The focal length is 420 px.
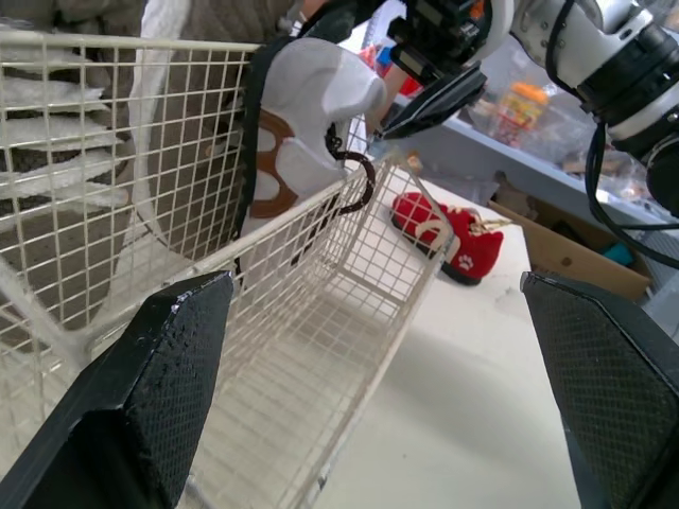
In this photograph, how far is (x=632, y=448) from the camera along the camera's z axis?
0.062 metres

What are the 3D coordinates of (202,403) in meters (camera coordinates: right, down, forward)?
(-0.027, 0.029, 0.080)

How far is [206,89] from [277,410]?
0.194 m

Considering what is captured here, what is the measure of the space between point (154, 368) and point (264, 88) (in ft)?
0.603

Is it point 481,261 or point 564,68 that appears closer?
point 564,68

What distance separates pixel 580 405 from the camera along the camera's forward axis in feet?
0.249

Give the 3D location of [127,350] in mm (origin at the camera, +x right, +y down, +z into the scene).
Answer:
(-33, 15, 63)

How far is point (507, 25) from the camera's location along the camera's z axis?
24.1 centimetres

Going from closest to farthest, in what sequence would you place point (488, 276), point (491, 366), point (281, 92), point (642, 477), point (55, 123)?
1. point (642, 477)
2. point (55, 123)
3. point (281, 92)
4. point (491, 366)
5. point (488, 276)

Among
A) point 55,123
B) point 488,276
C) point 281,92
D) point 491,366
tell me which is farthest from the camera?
point 488,276

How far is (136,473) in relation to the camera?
0.060m

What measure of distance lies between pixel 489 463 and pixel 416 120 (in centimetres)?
23.9

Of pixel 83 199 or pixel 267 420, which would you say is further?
pixel 267 420

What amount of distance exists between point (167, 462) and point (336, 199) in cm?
18.7

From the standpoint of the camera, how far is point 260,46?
0.710ft

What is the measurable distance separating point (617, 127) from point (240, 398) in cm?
30.9

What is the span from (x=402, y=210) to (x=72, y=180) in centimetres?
41.0

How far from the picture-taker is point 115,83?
0.502 ft

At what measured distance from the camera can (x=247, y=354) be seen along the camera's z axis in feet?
0.955

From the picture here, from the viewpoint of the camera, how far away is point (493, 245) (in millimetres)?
477

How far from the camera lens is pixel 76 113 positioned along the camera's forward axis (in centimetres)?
15.4

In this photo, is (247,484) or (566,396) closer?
(566,396)

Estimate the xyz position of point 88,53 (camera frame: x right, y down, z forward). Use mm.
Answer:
(-87, -69, 141)
